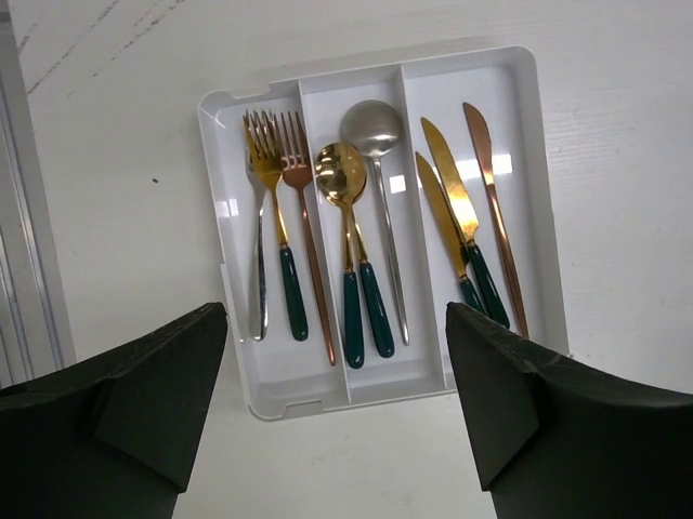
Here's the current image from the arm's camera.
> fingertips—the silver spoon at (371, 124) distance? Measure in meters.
0.238 metres
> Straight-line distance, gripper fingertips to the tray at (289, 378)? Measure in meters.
0.247 metres
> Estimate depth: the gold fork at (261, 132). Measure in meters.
0.349 metres
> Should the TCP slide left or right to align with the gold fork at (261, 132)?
Left
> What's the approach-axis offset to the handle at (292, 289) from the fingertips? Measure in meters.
0.129 metres
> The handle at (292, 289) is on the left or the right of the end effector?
Left
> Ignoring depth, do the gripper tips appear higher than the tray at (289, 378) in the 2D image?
Yes
